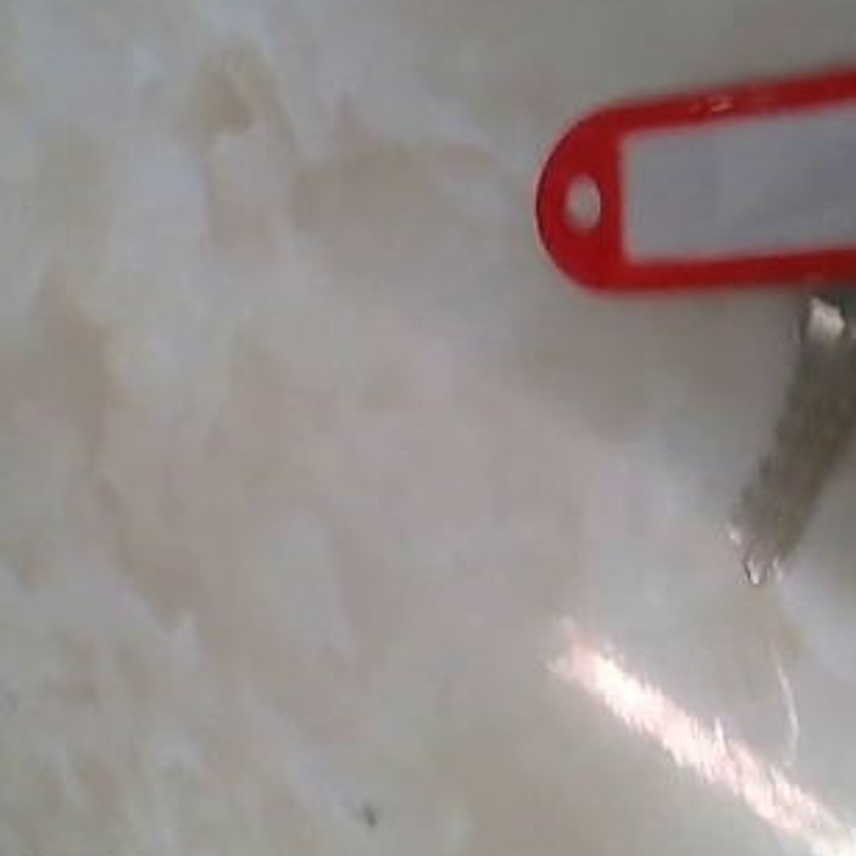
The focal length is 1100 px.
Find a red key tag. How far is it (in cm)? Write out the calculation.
Location: (796, 182)
Endpoints: (739, 84), (753, 283)
Apparent span = sqrt((753 - 739)^2 + (283 - 84)^2) = 199 px
Real span: about 2.2 cm
Distance = focal length * real span / apparent span = 1100 * 2.2 / 199 = 12.2 cm
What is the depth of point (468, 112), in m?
0.141
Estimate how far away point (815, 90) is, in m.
0.115
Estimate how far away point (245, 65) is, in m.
0.159
